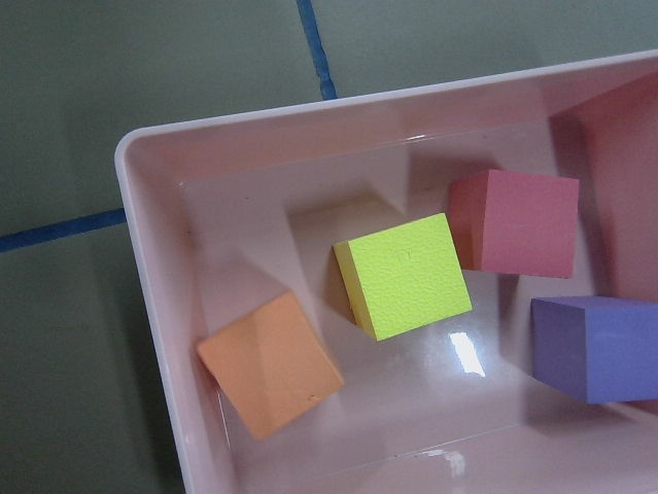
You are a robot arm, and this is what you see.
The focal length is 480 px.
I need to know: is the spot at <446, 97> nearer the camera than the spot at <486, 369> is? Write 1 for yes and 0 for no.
1
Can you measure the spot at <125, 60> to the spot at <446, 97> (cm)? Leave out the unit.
21
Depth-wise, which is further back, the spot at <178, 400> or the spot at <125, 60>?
spot at <125, 60>
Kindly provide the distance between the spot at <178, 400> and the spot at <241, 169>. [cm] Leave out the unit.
16
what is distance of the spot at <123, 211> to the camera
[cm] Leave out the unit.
32
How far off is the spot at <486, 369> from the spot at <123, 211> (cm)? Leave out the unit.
28
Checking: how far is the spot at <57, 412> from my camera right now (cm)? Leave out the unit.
32
